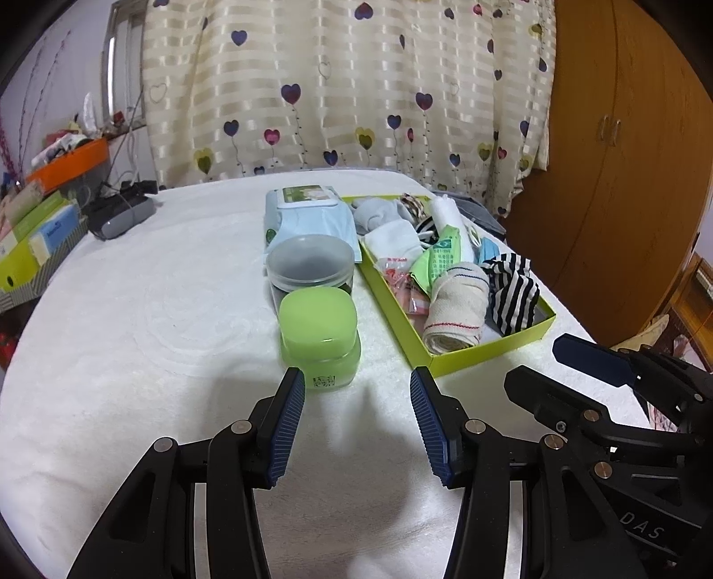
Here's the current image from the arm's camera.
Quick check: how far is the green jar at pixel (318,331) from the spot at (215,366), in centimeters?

10.4 cm

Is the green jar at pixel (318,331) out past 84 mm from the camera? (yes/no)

yes

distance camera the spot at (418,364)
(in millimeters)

192 mm

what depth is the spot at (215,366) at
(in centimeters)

19.3 cm

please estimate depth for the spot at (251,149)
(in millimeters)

621 mm

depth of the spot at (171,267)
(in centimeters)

28.5 cm

